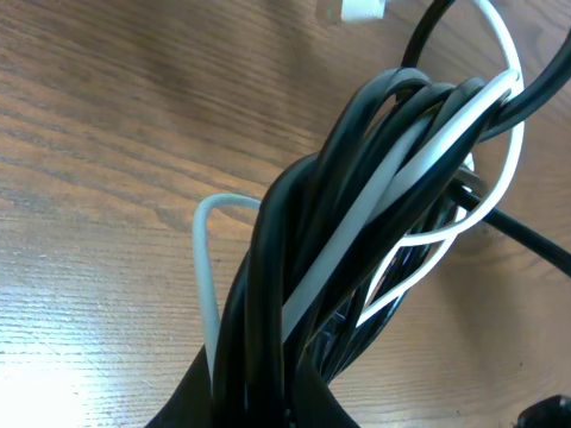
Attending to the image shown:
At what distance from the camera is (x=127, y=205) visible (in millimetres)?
232

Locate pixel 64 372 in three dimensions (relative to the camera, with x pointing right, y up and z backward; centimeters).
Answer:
(-13.2, -9.5, -21.9)

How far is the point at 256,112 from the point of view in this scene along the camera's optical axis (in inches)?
10.84

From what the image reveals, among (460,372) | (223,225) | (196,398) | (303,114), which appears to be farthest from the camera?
(460,372)

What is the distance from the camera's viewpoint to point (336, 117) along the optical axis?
315 mm

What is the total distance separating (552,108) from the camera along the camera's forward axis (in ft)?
1.635

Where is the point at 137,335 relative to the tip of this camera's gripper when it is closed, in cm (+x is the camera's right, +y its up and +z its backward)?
(-8.7, -4.5, -14.6)

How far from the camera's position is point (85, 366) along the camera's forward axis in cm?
22.5

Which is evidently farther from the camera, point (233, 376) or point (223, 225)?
point (223, 225)

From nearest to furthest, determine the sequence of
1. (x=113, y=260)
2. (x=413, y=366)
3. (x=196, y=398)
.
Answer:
1. (x=196, y=398)
2. (x=113, y=260)
3. (x=413, y=366)

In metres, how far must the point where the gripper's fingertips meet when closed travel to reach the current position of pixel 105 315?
0.171

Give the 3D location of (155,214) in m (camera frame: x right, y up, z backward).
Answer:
(-0.084, 0.000, -0.242)

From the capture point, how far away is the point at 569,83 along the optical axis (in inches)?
20.35

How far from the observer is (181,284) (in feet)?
0.836

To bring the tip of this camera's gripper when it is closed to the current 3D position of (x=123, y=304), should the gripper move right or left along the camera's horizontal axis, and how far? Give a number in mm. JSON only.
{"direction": "left", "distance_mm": 93}

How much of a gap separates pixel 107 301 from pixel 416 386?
31.9 centimetres

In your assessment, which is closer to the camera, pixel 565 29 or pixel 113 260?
pixel 113 260

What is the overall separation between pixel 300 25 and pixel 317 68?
0.109 feet

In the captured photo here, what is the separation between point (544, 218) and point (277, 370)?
54.3 cm

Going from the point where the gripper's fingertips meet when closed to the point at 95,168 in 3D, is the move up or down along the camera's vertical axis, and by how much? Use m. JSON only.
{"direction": "up", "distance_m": 0.061}

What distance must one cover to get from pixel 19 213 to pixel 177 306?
0.111m

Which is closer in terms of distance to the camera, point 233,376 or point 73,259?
point 233,376

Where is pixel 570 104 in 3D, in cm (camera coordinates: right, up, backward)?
(36.3, 14.1, -52.3)

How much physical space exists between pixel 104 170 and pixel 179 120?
0.187 feet

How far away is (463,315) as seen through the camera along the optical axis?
43.1cm

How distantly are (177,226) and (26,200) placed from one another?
8.8 centimetres

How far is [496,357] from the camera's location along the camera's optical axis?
1.555 feet
